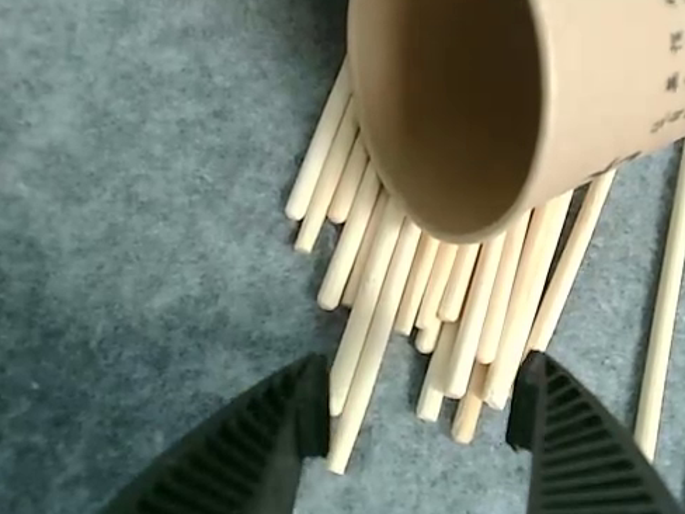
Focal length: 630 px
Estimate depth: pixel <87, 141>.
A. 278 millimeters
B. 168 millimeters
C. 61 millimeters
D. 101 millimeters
B
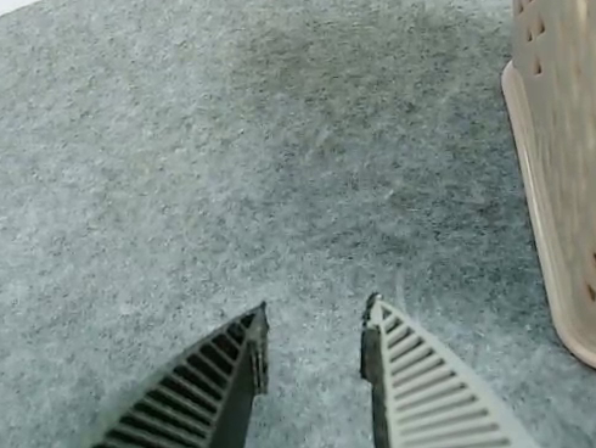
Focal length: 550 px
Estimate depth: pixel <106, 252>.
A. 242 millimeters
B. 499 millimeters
A
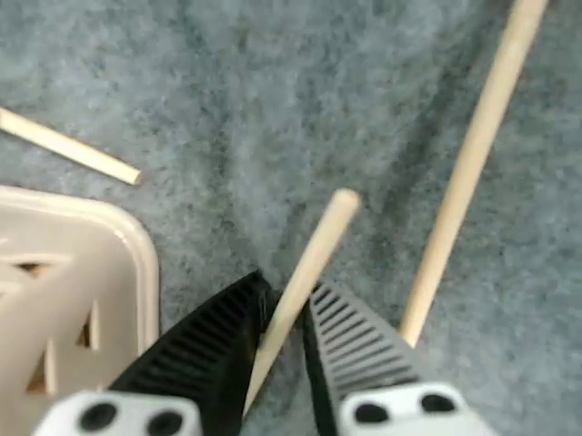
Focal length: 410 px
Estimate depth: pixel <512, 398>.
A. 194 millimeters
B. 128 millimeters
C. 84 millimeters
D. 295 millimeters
B
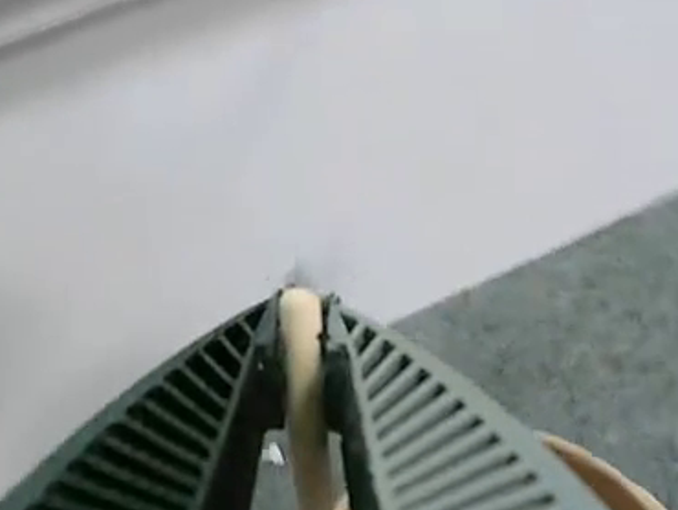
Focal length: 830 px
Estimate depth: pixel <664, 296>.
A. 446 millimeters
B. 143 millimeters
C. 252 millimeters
A
